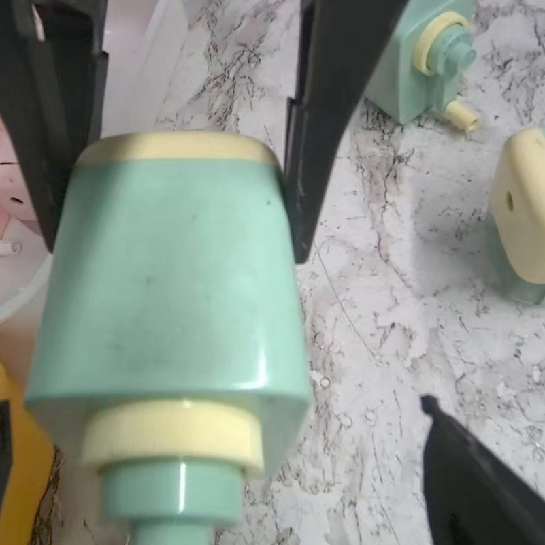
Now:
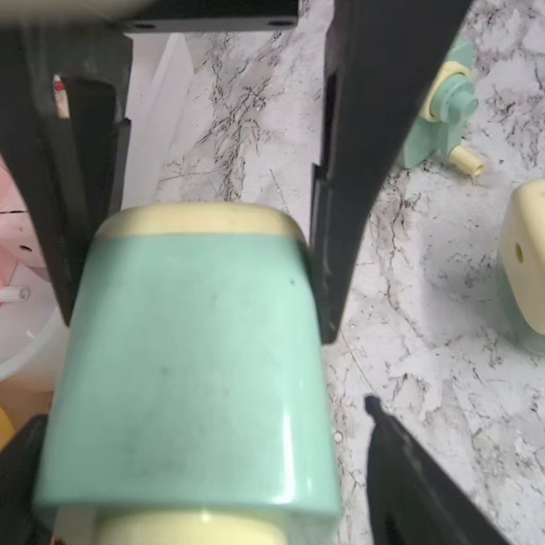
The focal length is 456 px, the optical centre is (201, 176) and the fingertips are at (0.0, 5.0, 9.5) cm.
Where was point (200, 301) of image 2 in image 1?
[181, 219]
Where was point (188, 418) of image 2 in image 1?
[172, 320]
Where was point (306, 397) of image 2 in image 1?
[279, 300]
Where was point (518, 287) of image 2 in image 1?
[507, 236]
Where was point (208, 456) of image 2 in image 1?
[190, 351]
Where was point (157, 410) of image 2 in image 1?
[143, 314]
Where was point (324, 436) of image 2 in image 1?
[295, 334]
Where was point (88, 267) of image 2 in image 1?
[71, 191]
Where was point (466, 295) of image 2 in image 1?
[455, 248]
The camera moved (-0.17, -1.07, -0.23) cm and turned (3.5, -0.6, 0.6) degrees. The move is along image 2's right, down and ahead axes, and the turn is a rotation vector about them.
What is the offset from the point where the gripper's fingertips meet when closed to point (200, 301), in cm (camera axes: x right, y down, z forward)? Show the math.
In image 1: (181, 219)
Lens distortion: small, but non-square pixels can throw off triangulation
Depth by eye ≈ 8.9 cm
Right of the camera = (x - centre x) · depth / focal length = (200 - 201) · 8.9 / 456 = 0.0 cm
Down from the camera = (y - centre y) · depth / focal length = (301 - 176) · 8.9 / 456 = 2.4 cm
From the fingertips = (right, down, depth) - fingertips = (0.0, 2.4, 8.9) - (0.0, 5.0, 9.5) = (0.0, -2.6, -0.6) cm
Would the fingertips close on that exact spot? no
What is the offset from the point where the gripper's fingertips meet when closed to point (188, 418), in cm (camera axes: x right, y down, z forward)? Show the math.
In image 1: (172, 320)
Lens distortion: small, but non-square pixels can throw off triangulation
Depth by eye ≈ 7.7 cm
Right of the camera ≈ -0.2 cm
Down from the camera ≈ 3.8 cm
From the fingertips = (right, down, depth) - fingertips = (-0.2, 3.8, 7.7) - (0.0, 5.0, 9.5) = (-0.2, -1.2, -1.8) cm
Would the fingertips close on that exact spot? no
